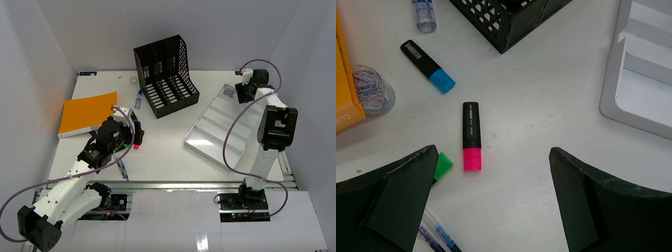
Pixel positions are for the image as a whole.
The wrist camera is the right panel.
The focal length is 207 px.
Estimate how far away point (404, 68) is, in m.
0.328
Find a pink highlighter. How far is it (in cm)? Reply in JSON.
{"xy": [471, 133], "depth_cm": 30.6}
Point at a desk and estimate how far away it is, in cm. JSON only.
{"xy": [546, 95], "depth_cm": 35.3}
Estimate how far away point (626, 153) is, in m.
0.349
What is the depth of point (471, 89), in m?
0.336
